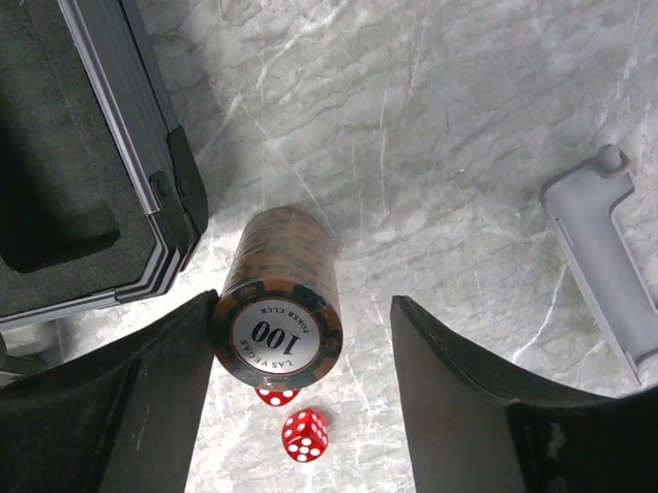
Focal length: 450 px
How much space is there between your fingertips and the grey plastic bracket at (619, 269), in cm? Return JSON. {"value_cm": 13.9}
